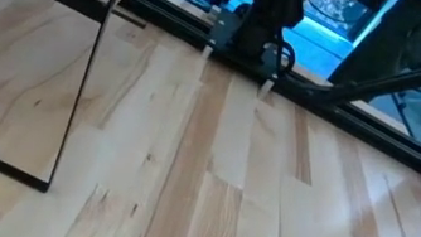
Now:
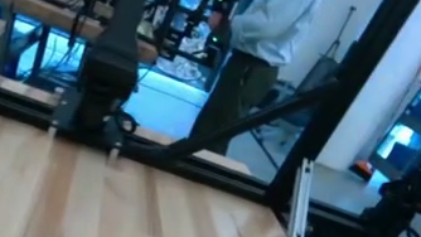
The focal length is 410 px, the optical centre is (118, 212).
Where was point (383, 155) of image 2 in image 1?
out of view
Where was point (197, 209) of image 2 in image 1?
[348, 162]
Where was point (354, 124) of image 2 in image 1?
out of view
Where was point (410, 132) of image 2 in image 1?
out of view
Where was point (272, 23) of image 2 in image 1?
out of view
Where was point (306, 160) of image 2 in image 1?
out of view
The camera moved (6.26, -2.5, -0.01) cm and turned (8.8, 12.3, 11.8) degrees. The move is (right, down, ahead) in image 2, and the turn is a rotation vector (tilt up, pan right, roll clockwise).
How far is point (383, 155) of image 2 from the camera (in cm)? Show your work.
Match in image 1: out of view, so can't triangulate
Depth by eye ~ 440.1 cm
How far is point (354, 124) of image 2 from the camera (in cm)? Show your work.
Match in image 1: out of view, so can't triangulate
Depth by eye ~ 435.1 cm
